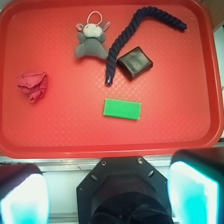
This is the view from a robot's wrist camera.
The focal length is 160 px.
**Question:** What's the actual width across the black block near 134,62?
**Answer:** Around 0.047 m across.

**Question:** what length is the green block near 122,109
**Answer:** My estimate is 0.069 m.

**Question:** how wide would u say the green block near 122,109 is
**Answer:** My estimate is 0.034 m.

